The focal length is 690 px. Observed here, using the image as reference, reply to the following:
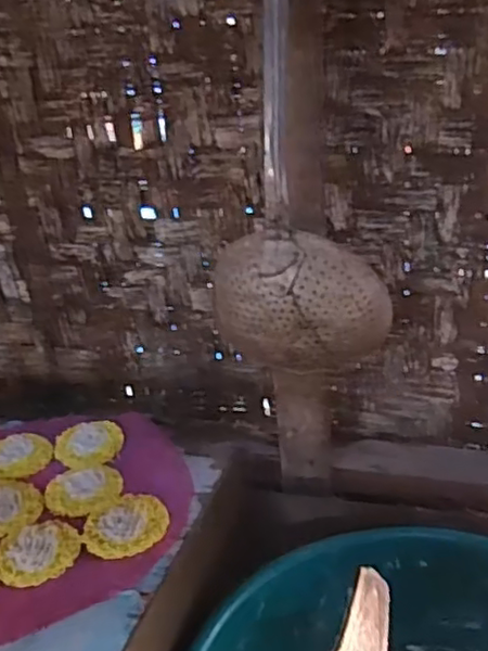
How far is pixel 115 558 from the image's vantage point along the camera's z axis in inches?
24.79

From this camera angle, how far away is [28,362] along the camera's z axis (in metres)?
1.07

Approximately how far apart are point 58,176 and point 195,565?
522 millimetres

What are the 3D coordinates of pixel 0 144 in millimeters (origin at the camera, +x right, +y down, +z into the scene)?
(-316, -234, 912)

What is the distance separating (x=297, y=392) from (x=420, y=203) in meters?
0.26

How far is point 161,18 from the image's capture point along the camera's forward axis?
2.578 ft

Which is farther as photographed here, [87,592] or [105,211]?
[105,211]

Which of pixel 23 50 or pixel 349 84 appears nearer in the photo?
pixel 349 84

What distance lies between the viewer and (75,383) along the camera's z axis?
107.4cm

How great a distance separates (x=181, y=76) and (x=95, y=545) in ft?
1.71

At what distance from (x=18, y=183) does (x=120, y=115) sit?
0.605ft

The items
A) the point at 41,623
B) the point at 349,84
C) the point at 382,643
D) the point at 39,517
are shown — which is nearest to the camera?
the point at 382,643

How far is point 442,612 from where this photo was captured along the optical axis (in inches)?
28.42

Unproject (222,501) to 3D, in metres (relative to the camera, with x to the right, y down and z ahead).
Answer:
(-0.023, 0.189, 0.728)

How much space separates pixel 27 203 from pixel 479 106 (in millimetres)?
577

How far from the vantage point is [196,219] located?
0.88 metres

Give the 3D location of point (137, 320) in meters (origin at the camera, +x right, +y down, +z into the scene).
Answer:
(-0.152, -0.006, 0.986)

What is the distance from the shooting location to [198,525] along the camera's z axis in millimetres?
670

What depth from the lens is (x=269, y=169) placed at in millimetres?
630

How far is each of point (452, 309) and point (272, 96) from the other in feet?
1.24

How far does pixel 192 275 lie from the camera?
0.92 meters

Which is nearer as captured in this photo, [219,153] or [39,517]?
[39,517]

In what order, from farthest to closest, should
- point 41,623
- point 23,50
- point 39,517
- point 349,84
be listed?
1. point 23,50
2. point 349,84
3. point 39,517
4. point 41,623
